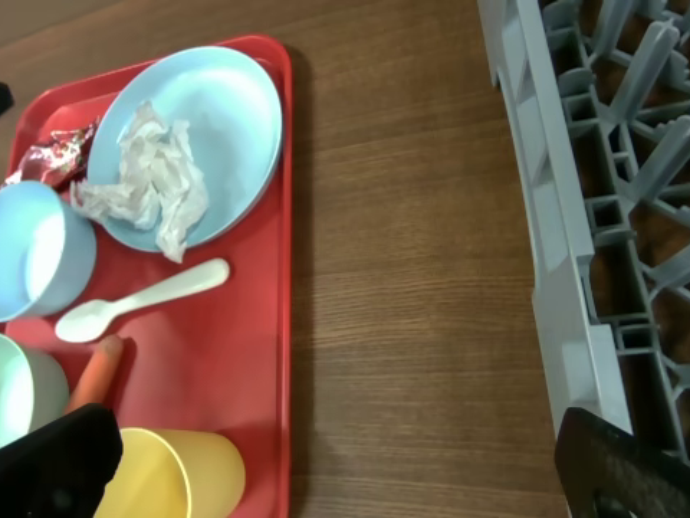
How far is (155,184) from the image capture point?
36.1cm

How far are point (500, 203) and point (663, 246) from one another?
96 mm

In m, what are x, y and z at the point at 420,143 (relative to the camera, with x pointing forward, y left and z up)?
(0.343, -0.055, 0.085)

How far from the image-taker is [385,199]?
0.339m

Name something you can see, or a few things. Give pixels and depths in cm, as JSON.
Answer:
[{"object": "dishwasher rack", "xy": [656, 216], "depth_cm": 28.1}]

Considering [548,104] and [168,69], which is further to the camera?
[168,69]

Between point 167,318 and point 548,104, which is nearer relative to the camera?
point 548,104

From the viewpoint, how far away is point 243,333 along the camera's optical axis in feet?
1.121

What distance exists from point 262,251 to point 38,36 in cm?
40.3

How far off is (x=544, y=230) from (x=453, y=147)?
11.4 cm

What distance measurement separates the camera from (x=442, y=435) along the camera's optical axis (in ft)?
0.944

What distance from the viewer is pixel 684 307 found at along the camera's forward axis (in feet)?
0.870

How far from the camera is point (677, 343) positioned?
0.263 metres

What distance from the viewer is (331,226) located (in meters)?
0.346

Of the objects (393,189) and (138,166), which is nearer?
(393,189)

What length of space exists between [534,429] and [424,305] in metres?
0.097

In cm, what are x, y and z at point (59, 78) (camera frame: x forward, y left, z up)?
(48.0, 30.2, 19.1)

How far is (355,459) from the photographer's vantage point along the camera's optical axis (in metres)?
0.298
